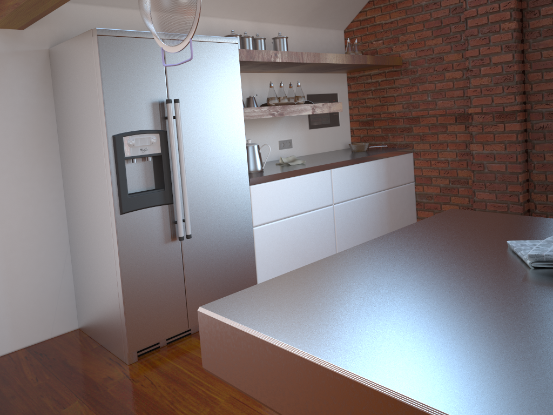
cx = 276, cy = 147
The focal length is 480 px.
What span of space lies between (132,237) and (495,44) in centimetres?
299

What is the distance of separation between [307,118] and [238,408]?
283 cm

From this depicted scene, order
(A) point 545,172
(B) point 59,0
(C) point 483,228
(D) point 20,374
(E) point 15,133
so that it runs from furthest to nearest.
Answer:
(A) point 545,172
(E) point 15,133
(D) point 20,374
(B) point 59,0
(C) point 483,228

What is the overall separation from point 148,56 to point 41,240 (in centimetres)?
132

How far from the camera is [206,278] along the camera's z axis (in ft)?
9.32

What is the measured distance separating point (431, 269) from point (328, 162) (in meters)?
2.67

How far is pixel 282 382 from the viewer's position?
2.51 feet

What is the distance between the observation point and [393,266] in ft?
3.54

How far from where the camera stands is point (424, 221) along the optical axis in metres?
1.47

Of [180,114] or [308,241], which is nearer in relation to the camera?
[180,114]

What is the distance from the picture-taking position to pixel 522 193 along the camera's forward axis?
363 centimetres

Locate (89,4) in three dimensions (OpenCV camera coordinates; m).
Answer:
(-1.22, -0.93, 3.09)

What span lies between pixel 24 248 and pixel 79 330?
0.64 m

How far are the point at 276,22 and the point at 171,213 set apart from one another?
7.23 feet

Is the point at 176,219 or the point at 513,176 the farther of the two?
the point at 513,176

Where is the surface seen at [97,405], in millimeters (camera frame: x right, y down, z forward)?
(-824, 1183, 2186)

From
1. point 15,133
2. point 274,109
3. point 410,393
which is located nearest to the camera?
point 410,393

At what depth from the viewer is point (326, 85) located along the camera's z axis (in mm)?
4680

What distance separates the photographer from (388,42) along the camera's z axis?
4.50m

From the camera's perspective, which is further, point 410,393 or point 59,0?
point 59,0

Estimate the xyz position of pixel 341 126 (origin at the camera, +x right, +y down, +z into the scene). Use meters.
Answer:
(0.66, -0.22, 4.83)

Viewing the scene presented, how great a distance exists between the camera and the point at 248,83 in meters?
4.00

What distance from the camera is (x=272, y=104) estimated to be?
362 centimetres
